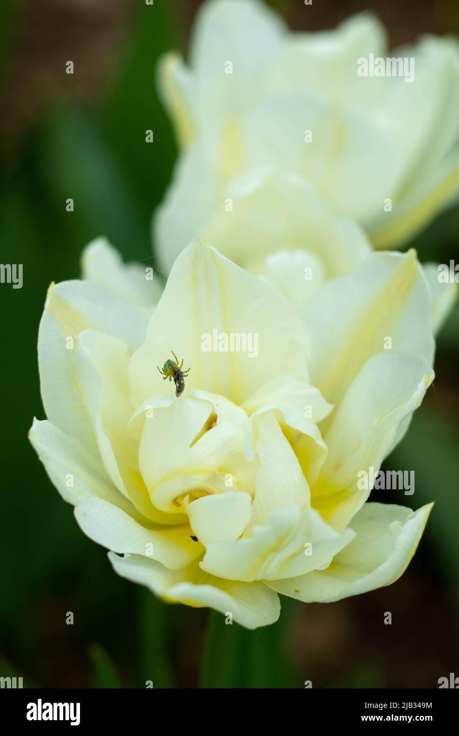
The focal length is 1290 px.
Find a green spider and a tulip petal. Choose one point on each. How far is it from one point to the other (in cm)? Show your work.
Green spider: at (175, 373), depth: about 27.7 cm
Tulip petal: at (367, 430), depth: about 27.9 cm
Offset across the image: about 4.3 cm
Depth offset = 27.9 - 27.7 = 0.2 cm
Total distance = sqrt(offset across the image^2 + depth offset^2) = sqrt(4.3^2 + 0.2^2) = 4.3 cm
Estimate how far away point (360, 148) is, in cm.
36.5
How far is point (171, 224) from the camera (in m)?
0.349
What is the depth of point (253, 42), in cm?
41.0
